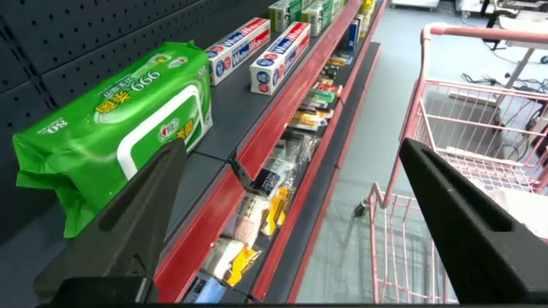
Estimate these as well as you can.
which is nearer, point (x=383, y=213) or point (x=366, y=35)
point (x=383, y=213)
Which has more distance from the camera: point (x=498, y=17) or point (x=39, y=69)?
point (x=498, y=17)
Which is further into the scene, point (x=395, y=261) or point (x=493, y=145)?
point (x=493, y=145)
How far away does point (x=359, y=293) sit from the point where this was shot? Round it.
around 4 ft
